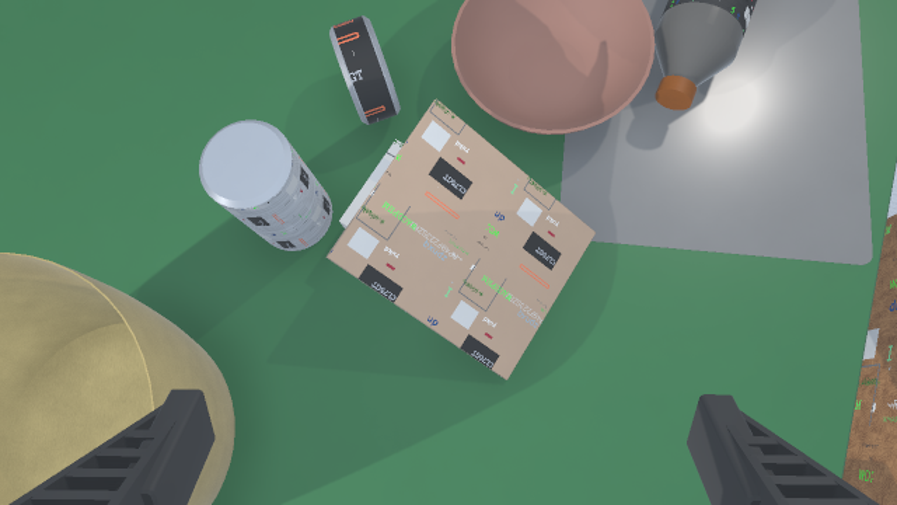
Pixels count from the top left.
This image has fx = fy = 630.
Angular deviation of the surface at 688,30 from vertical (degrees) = 52
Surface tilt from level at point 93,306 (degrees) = 80
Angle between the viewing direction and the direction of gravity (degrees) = 15
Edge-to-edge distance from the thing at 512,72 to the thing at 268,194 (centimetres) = 14.2
